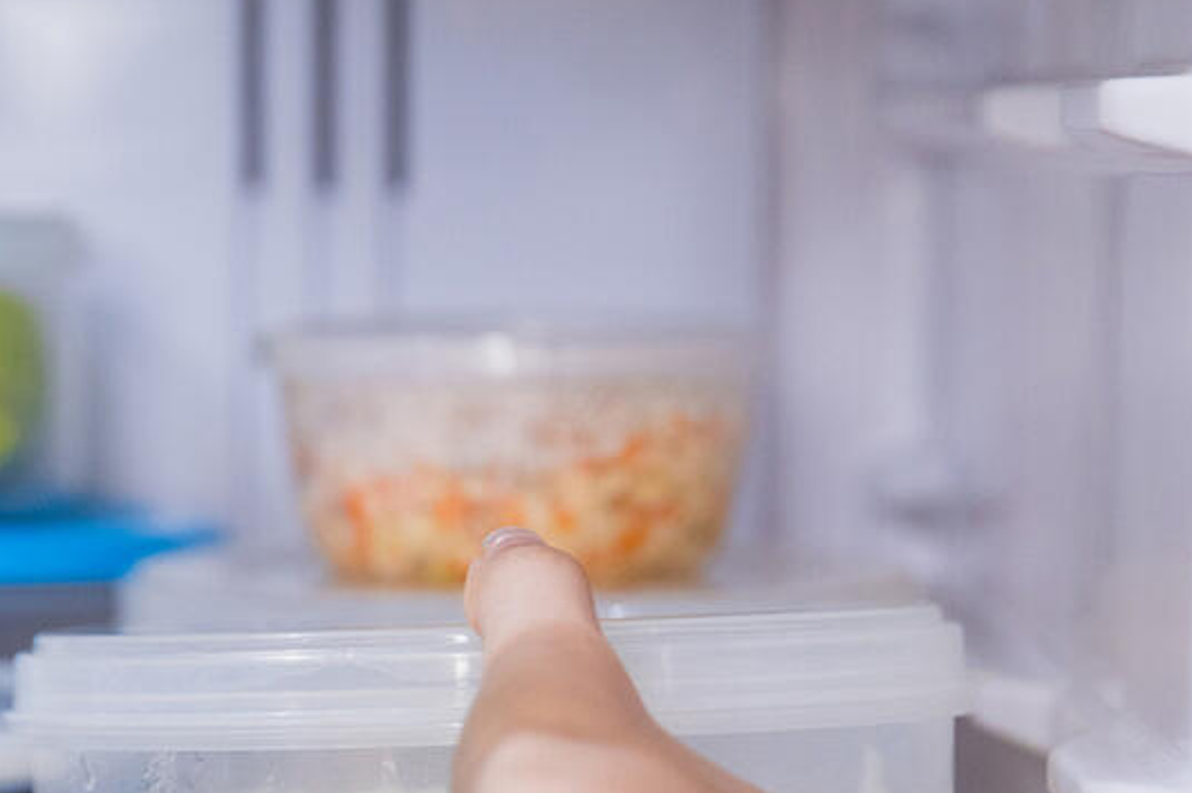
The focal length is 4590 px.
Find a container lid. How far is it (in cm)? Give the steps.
Location: (451, 675)
Edge pixels: (19, 700), (957, 668)
Size in the image = √((957 − 19)² + (700 − 668)²) = 939 px
Actual size ≈ 17.0 cm
Distance = focal length × actual size / size in the image = 4590 × 17.0 / 939 = 83.1 cm
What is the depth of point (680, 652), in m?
0.822
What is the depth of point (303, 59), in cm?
117.8
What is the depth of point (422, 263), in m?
1.180
